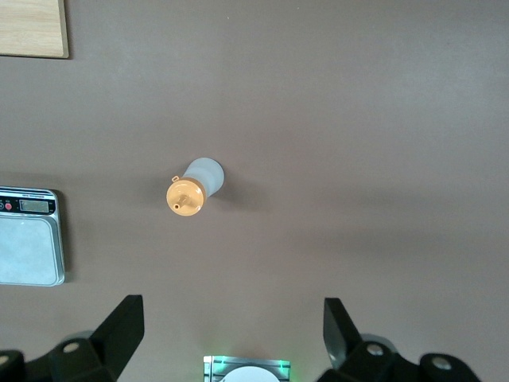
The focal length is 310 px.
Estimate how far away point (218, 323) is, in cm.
67.0
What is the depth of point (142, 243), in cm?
62.6
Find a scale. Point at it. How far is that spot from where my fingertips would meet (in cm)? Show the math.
Where the fingertips would meet: at (236, 304), depth ≈ 16.4 cm
Scale: at (30, 236), depth ≈ 59.0 cm
Forward = object depth − fingertip depth = 59.0 − 16.4 = 42.6 cm
Right of the fingertips ≈ -42.7 cm
Down from the fingertips ≈ 2.6 cm
Straight-line distance = √(forward² + right² + down²) = √(42.6² + (-42.7)² + 2.6²) = 60.4 cm
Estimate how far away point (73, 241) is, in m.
0.628
